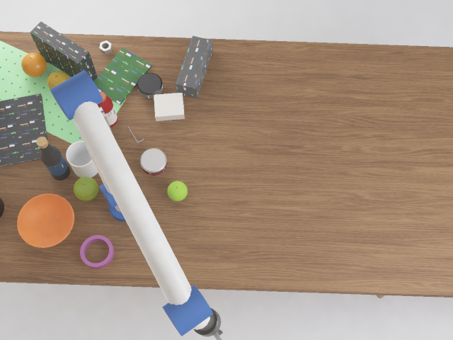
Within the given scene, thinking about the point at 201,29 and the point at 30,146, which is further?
the point at 201,29

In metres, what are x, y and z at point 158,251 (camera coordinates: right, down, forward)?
(-0.138, 0.166, 1.235)

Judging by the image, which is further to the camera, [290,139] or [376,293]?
[290,139]

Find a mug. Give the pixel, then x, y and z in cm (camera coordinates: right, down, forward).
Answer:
(81, 158), at (-47.1, -3.8, 195.8)

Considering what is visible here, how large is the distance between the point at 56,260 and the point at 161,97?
2.041ft

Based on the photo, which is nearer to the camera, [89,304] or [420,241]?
[420,241]

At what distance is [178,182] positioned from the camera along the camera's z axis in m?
1.88

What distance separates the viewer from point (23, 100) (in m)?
2.03

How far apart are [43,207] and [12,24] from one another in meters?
1.38

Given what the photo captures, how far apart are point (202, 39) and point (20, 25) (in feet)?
4.10

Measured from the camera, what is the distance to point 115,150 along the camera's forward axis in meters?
1.23

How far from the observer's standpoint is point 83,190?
1850mm

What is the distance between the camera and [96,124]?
122.2 centimetres

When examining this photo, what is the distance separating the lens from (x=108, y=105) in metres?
1.90

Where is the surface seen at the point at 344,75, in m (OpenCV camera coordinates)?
(0.409, -0.328, 2.097)

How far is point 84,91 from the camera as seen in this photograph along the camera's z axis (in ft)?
3.98

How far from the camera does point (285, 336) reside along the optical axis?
7.745 feet

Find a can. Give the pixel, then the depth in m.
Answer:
(153,161), 1.924 m

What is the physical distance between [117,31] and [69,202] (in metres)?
1.29
